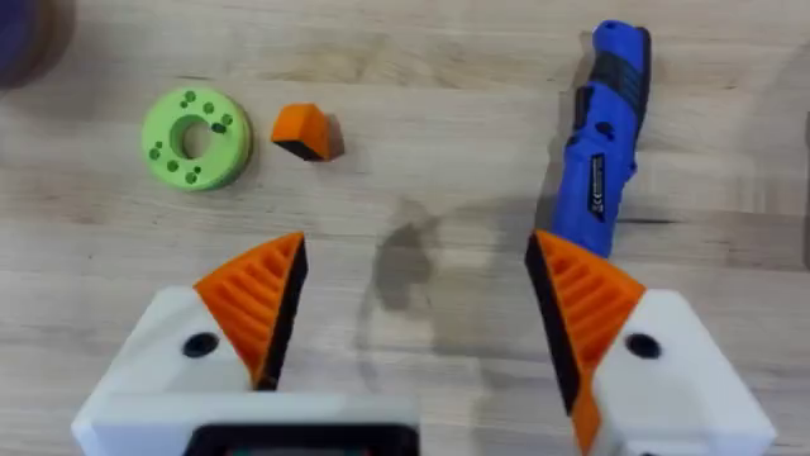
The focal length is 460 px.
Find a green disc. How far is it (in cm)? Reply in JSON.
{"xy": [193, 105], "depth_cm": 39.0}
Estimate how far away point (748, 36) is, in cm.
38.4
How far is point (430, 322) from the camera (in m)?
0.39
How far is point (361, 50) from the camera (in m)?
0.40
